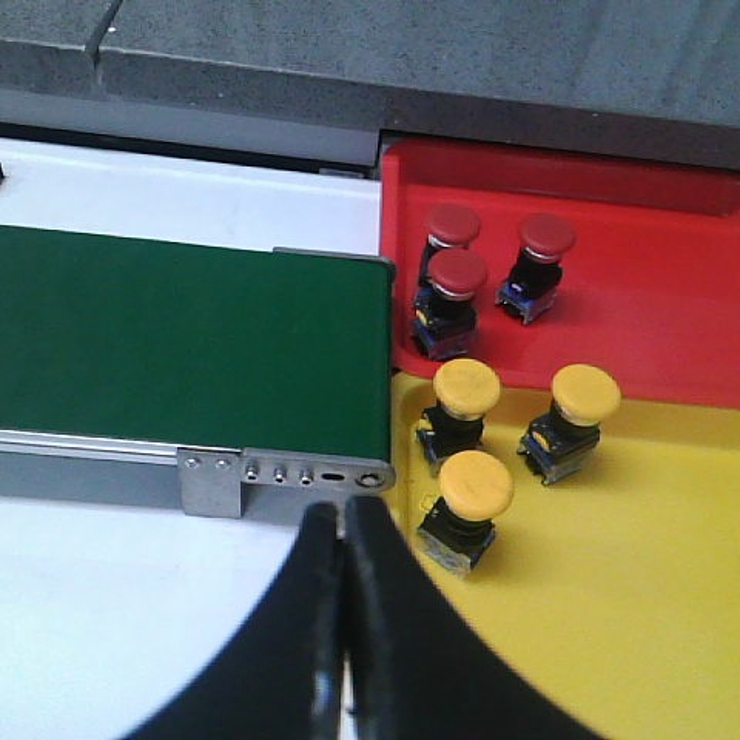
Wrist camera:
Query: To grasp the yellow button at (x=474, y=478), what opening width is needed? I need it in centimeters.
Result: 3.6
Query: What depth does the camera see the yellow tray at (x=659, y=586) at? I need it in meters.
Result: 0.434
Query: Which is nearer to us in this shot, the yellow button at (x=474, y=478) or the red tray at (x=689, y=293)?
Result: yellow button
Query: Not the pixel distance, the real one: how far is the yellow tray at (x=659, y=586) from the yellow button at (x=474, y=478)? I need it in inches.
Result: 5.6
